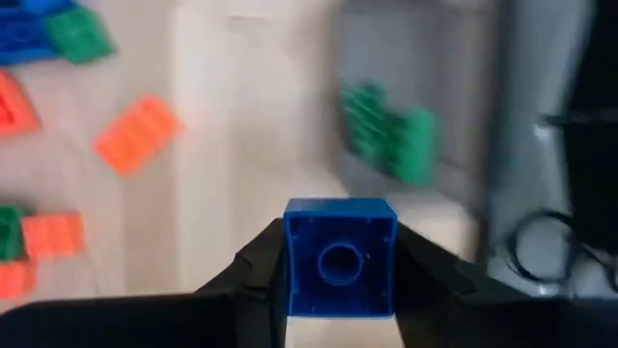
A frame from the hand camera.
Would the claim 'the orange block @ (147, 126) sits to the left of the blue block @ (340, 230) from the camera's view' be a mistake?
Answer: no
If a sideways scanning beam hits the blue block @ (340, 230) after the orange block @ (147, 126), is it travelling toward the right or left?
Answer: right
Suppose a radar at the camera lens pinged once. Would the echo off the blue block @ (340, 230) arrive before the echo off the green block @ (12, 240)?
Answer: yes
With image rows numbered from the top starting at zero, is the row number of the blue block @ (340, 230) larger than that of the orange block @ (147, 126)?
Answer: yes
